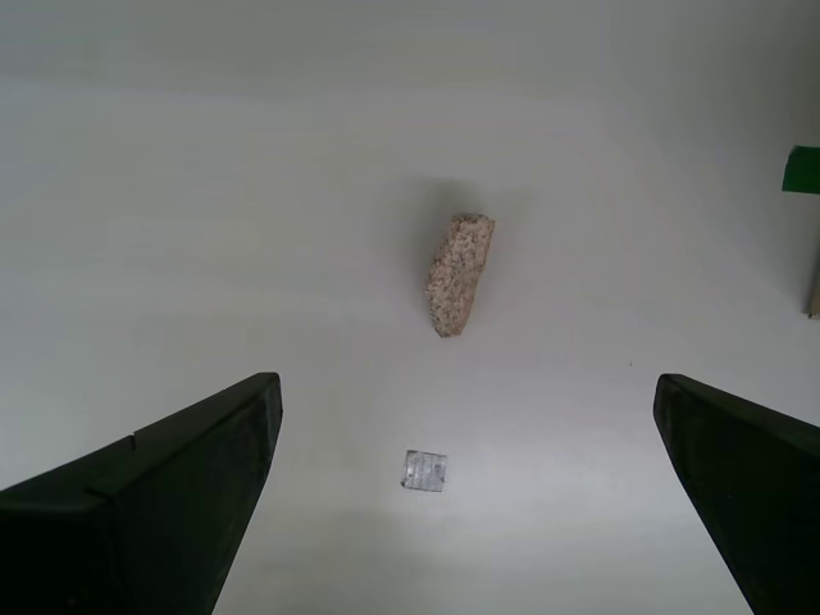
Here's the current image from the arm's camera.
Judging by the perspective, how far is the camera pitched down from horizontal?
82 degrees
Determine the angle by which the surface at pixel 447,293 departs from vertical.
51 degrees
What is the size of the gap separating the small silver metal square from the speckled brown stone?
7.7 cm
